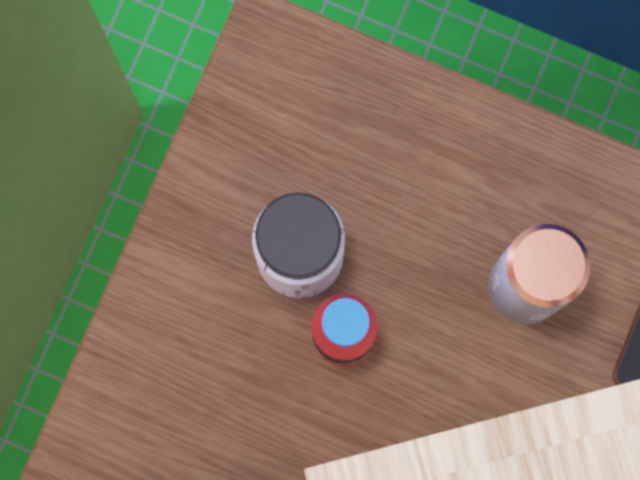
distance the jar at [299, 244] and the can at [539, 274]
Report lengths in meters. 0.15 m
What's the distance to the bottle at [344, 329] from the camera position? Report lengths in meters. 1.16 m
Is the jar at [299, 244] less than 0.65 m out from the lens? Write 1 for yes and 0 for no. 0
Of the surface at [24, 423] and the can at [539, 274], which lies nearer to the camera? the can at [539, 274]
How far from the bottle at [344, 329] is the surface at [488, 249]? Report lengths in meters. 0.16 m
Is the surface at [188, 43] further away from the camera than the surface at [488, 249]? Write 1 for yes and 0 for no. 1
Is distance camera to the surface at [19, 14] smaller than 2.2 m? Write 1 for yes and 0 for no. 1
what is distance of the surface at [484, 331] to the camera
Report lengths in meters. 1.26 m
